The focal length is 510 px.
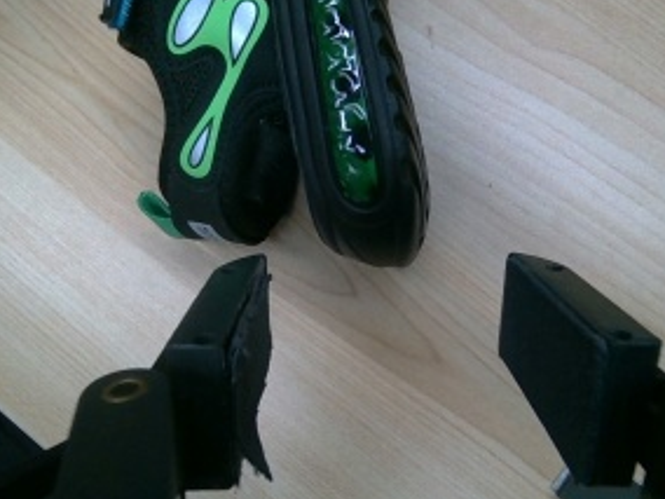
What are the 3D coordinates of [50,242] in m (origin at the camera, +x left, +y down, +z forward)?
(0.113, -0.003, 0.205)

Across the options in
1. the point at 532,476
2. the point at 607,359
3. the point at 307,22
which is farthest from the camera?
the point at 532,476

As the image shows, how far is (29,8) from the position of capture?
0.218 metres

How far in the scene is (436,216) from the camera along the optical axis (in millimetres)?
196

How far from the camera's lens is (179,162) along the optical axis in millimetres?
151

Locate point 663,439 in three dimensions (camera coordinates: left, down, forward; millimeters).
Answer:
(-45, 26, 67)

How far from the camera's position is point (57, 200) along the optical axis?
0.207m

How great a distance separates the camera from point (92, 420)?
0.063 meters

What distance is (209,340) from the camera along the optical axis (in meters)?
0.073

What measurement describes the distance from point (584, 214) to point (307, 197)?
11.5 cm

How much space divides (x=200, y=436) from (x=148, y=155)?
15.8 cm

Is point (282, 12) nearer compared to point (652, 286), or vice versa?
point (282, 12)

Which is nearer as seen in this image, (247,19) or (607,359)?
(607,359)

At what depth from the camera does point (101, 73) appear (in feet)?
0.695

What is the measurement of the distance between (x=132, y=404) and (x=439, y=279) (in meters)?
0.144

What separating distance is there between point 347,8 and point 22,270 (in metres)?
0.164

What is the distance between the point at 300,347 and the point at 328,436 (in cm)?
3.5

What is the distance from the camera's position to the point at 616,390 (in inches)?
2.76

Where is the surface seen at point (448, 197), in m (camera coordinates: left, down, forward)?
(-0.045, -0.020, 0.197)

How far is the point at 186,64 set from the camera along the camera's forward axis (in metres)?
0.146

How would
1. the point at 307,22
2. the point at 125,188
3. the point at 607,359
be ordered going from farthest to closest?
the point at 125,188
the point at 307,22
the point at 607,359

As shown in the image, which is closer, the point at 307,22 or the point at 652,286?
the point at 307,22

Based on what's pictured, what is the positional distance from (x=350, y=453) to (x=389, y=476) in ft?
0.055
